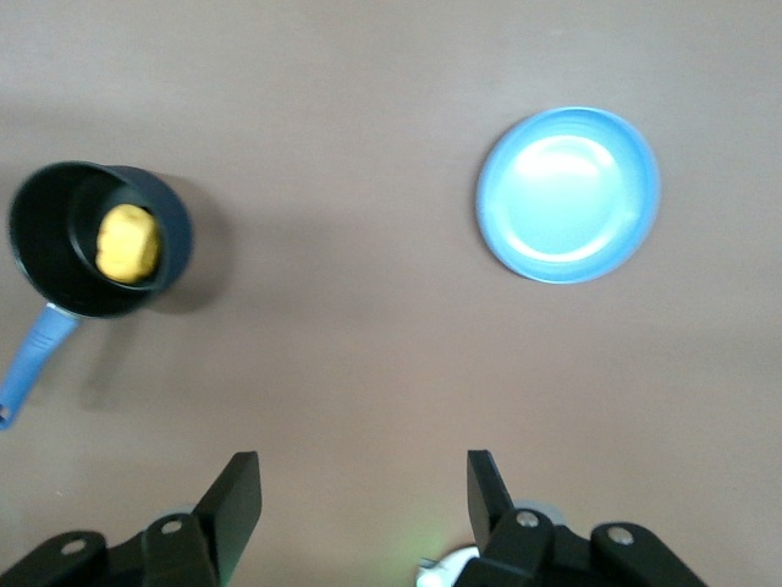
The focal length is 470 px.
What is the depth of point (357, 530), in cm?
69.0
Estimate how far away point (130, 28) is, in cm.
52.1
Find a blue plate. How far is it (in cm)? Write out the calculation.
Location: (568, 184)
Edges: (478, 195), (659, 195)
Apparent size = 659 - 478 = 181 px
Physical size ≈ 20.5 cm
Distance = focal length * physical size / apparent size = 470 * 20.5 / 181 = 53.2 cm
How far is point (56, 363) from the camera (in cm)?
63.5
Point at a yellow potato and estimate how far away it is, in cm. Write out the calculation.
Location: (128, 239)
Edges: (124, 283), (132, 206)
Apparent size = sqrt((132 - 124)^2 + (283 - 206)^2) = 77 px
Physical size ≈ 8.9 cm
Distance = focal length * physical size / apparent size = 470 * 8.9 / 77 = 54.3 cm
